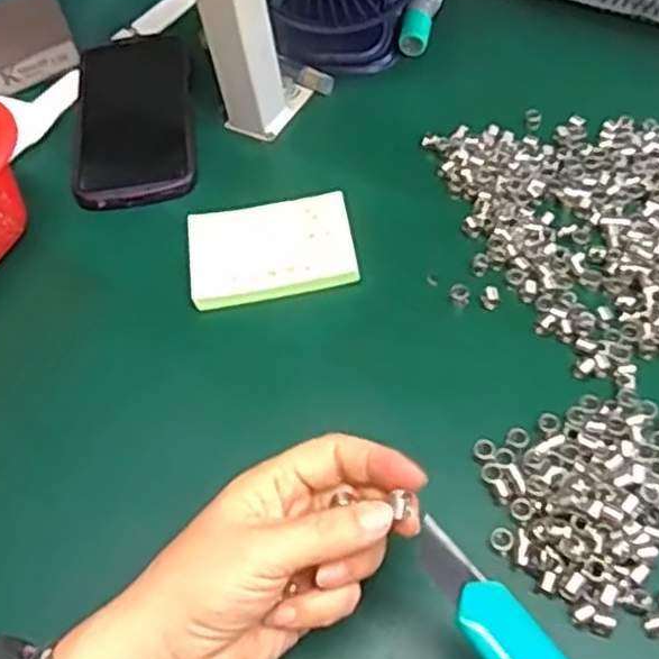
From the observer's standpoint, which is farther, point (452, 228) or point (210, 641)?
point (452, 228)

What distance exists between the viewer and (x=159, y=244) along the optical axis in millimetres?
512

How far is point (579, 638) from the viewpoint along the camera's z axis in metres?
0.346

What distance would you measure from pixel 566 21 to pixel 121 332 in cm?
41.3

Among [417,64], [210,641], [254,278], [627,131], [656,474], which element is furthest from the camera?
[417,64]

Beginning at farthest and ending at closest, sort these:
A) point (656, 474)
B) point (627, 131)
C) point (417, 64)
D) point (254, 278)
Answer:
point (417, 64), point (627, 131), point (254, 278), point (656, 474)

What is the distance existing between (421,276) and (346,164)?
121 millimetres

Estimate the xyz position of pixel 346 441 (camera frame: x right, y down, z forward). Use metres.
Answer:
(0.007, 0.046, 0.337)

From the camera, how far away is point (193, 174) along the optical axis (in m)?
0.543

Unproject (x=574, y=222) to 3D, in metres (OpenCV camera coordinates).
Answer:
(0.149, -0.065, 0.482)

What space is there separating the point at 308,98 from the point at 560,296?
0.831 feet

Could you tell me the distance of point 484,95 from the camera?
1.870ft

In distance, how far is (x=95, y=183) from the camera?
0.540m

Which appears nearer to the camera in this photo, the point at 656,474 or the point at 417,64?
the point at 656,474

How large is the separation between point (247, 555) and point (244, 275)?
0.213 meters

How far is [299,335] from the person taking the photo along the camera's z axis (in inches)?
18.47

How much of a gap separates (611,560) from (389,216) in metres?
0.247

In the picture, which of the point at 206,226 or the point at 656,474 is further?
the point at 206,226

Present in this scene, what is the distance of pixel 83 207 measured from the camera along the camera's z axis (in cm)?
53.5

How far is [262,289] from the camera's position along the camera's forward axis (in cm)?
47.4

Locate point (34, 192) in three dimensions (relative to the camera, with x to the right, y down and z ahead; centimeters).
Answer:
(-19.6, -9.2, 55.2)

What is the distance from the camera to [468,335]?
0.452m

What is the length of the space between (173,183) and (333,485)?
275 mm
